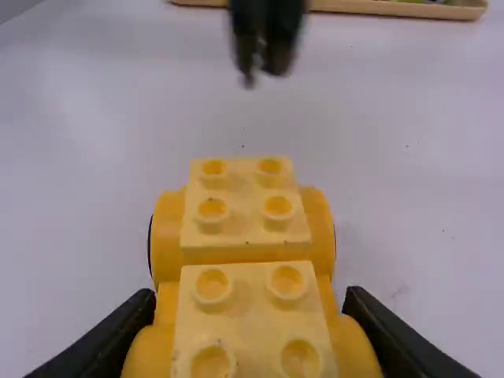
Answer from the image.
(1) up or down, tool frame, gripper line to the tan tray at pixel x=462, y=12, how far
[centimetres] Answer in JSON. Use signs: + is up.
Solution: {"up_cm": 10.5}
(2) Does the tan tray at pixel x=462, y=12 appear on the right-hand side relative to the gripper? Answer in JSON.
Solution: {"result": true}
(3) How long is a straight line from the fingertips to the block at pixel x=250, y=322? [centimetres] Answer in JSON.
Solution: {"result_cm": 3.4}
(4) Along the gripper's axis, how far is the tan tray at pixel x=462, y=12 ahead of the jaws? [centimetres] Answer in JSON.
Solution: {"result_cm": 33.1}
